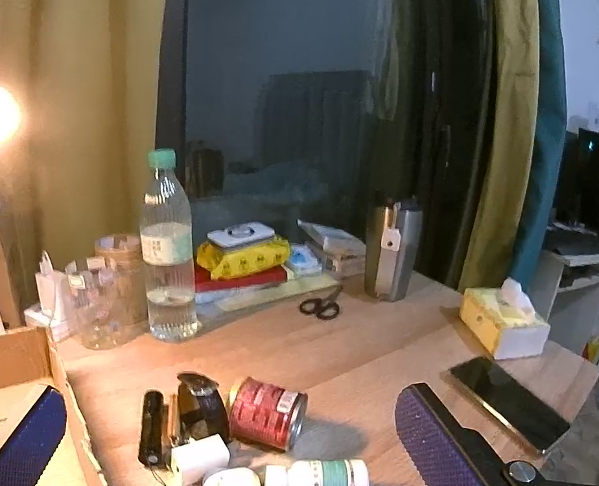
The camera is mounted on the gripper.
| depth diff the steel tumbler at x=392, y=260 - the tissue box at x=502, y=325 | 12.3 cm |
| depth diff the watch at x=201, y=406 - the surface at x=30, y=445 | 22.8 cm |
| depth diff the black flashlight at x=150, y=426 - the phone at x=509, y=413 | -5.0 cm |
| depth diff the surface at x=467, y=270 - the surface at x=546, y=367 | 73.6 cm |
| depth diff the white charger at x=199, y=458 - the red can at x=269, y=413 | -4.1 cm |
